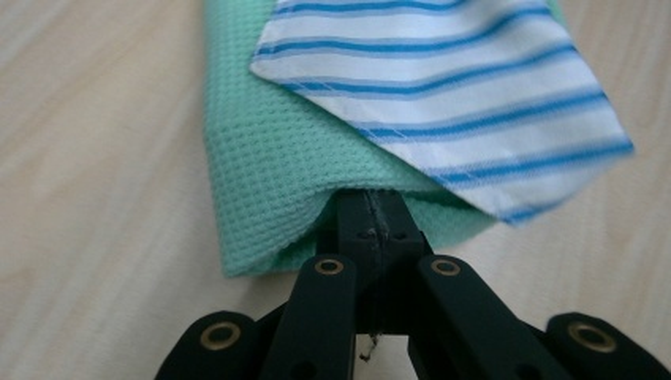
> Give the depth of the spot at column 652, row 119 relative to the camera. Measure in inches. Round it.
About 5 in
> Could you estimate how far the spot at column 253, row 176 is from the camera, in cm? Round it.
About 9 cm
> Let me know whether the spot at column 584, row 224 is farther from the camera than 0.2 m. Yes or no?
No
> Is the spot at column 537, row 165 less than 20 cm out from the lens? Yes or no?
Yes
